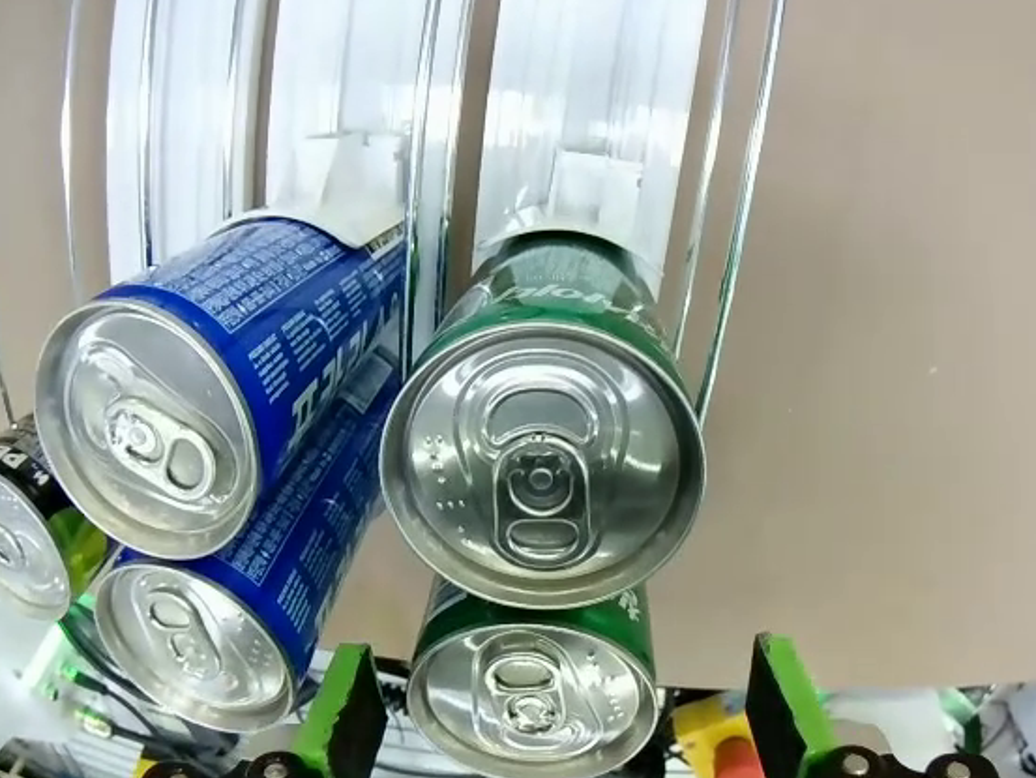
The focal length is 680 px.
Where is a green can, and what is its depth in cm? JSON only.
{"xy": [544, 450], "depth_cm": 10.3}
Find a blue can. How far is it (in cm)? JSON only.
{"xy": [214, 634], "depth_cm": 12.2}
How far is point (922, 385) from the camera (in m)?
0.251
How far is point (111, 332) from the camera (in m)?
0.096
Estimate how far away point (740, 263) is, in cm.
22.9
